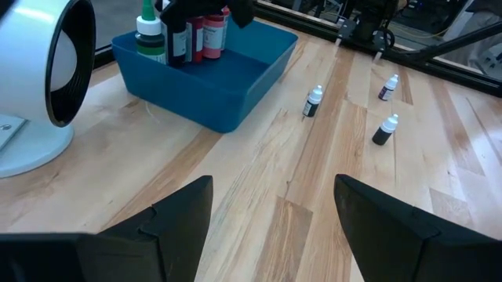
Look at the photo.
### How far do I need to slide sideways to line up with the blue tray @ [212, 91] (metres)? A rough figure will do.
0.06 m to the left

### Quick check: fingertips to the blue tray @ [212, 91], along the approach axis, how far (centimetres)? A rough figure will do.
19 cm

